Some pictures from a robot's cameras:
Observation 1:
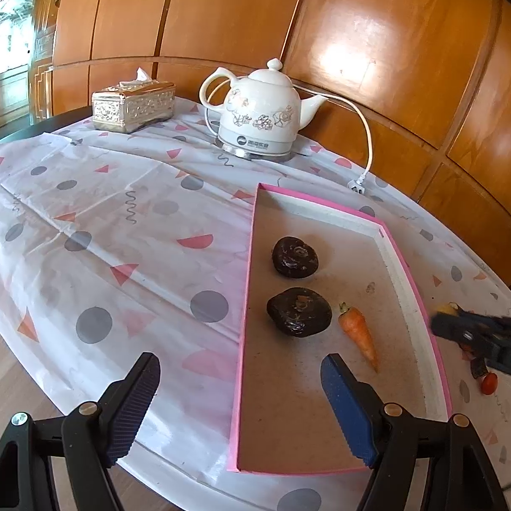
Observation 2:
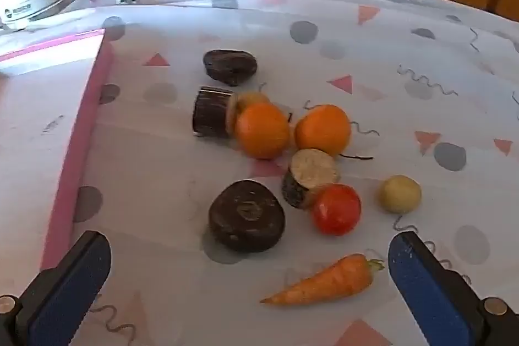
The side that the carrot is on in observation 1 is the right.
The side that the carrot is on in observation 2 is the right.
